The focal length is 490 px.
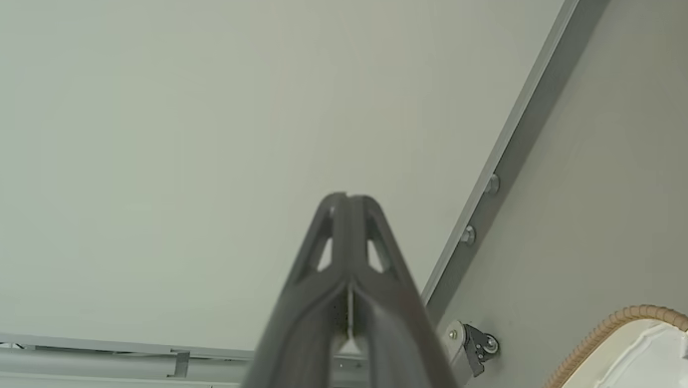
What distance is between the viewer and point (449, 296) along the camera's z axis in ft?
3.13

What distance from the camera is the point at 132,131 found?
2.087ft

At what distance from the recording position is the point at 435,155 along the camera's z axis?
73.6cm

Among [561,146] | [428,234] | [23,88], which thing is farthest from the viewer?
[428,234]

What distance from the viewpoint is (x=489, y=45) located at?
65.1 centimetres

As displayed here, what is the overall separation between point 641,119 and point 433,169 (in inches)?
11.03

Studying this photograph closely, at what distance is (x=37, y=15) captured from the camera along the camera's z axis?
0.53 meters

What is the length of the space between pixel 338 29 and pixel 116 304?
1.851 feet

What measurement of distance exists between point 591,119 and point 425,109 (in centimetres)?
22.4

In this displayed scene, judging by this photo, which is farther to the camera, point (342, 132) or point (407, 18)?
point (342, 132)

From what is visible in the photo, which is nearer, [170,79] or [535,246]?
[170,79]

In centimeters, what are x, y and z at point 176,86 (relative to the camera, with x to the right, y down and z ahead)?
(-21.4, -13.8, 61.4)

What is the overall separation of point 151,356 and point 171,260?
209mm

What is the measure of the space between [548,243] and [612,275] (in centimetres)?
12.2

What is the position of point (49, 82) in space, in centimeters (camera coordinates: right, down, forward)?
(-36.0, -13.6, 57.7)

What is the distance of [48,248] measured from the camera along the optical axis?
706 mm

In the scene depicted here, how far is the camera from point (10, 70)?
55.8 cm

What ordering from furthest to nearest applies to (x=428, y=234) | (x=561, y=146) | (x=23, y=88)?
(x=428, y=234), (x=561, y=146), (x=23, y=88)

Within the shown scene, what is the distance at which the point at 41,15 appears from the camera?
1.751ft

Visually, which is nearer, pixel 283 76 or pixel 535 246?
pixel 283 76

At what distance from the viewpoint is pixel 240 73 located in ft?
2.03

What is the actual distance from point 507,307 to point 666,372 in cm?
35.1

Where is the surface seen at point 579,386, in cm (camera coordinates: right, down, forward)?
(22.1, 18.0, 46.7)
